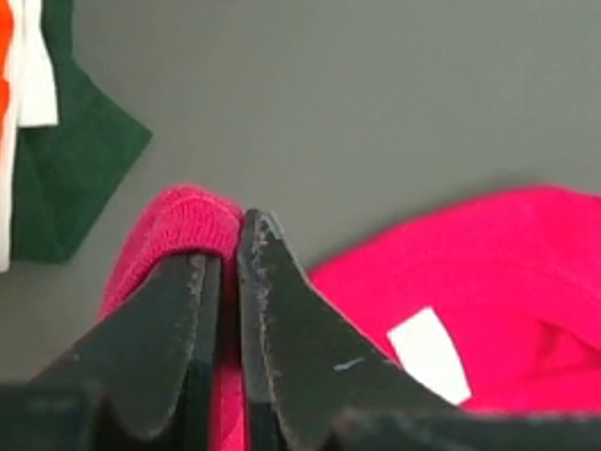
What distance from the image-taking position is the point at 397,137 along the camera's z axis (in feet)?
1.345

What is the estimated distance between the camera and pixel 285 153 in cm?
38.0

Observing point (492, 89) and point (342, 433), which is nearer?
point (342, 433)

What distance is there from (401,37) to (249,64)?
85 mm

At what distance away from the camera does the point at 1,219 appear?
0.293 m

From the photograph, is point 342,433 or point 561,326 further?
point 561,326

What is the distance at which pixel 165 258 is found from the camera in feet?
0.401

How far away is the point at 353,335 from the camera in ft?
0.314

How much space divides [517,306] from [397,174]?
0.077 metres

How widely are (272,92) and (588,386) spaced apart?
183 millimetres

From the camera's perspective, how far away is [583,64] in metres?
0.477

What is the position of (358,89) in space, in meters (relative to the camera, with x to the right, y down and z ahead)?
(0.026, -0.062, 0.404)

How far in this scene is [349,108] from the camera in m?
0.400

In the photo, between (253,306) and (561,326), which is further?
(561,326)

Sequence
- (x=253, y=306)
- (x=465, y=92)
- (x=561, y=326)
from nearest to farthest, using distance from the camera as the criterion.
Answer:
(x=253, y=306) → (x=561, y=326) → (x=465, y=92)

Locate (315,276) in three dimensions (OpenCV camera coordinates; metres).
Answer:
(0.006, 0.020, 0.374)

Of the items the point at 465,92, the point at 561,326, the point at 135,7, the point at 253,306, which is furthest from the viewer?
the point at 465,92

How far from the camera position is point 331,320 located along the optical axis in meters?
0.100

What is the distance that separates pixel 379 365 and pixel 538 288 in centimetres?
33.1

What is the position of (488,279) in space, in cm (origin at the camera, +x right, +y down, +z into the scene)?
(8.2, 2.2, 40.3)

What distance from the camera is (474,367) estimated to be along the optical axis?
15.59 inches

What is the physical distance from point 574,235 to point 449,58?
0.101 m

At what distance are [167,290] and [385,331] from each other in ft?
0.914
